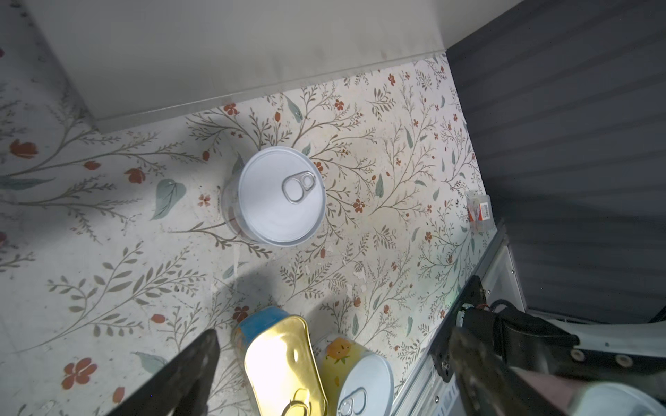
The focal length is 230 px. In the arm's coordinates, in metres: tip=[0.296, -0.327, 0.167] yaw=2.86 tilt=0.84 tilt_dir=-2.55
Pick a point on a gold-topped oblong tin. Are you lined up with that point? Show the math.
Gold-topped oblong tin: pixel (276, 354)
Where the gripper would land if lowered vertically: (235, 288)
Gap right in the image: about 0.022 m
Gap up in the image: about -0.044 m
Image right, in the arm's axes = (cos(yaw), sin(yaw)) = (cos(2.86), sin(2.86)) = (-0.961, 0.278)
Image up, in the arm's axes = (-sin(yaw), cos(yaw)) = (-0.278, -0.961)
Move = gap right * image right + gap up * image up = 0.022 * (-0.961, 0.278) + (-0.044) * (-0.278, -0.961) = (-0.009, 0.048) m
Goal = tip + move = (0.296, -0.327) + (-0.009, 0.048) = (0.287, -0.279) m
Length of the move = sqrt((-0.009)^2 + 0.048^2) = 0.049 m
Lined up (within 0.02 m)? 0.049 >= 0.02, so no
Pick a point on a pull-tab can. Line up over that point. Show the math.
Pull-tab can: pixel (274, 195)
Where the gripper would land if lowered vertically: (235, 288)
Gap right in the image: about 0.010 m
Gap up in the image: about 0.073 m
Image right, in the arm's axes = (cos(yaw), sin(yaw)) = (cos(2.86), sin(2.86)) = (-0.961, 0.278)
Image up, in the arm's axes = (-sin(yaw), cos(yaw)) = (-0.278, -0.961)
Move = gap right * image right + gap up * image up = 0.010 * (-0.961, 0.278) + 0.073 * (-0.278, -0.961) = (-0.030, -0.067) m
Goal = tip + move = (0.296, -0.327) + (-0.030, -0.067) = (0.266, -0.394) m
Length of the move = sqrt((-0.030)^2 + (-0.067)^2) = 0.073 m
Lined up before the move (within 0.02 m)? 0.073 >= 0.02, so no
